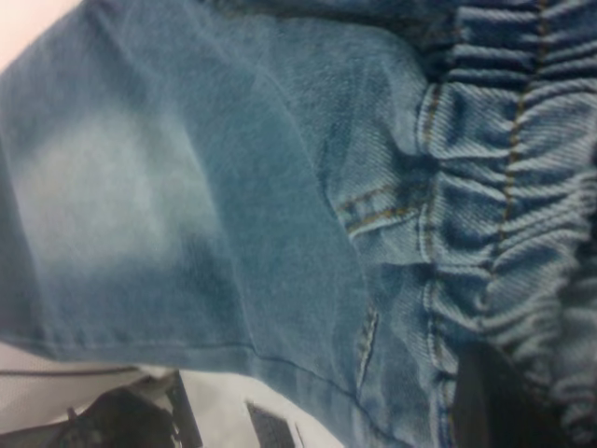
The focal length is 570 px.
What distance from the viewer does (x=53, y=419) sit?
2625mm

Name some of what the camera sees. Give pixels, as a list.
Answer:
- gathered waistband [504, 187]
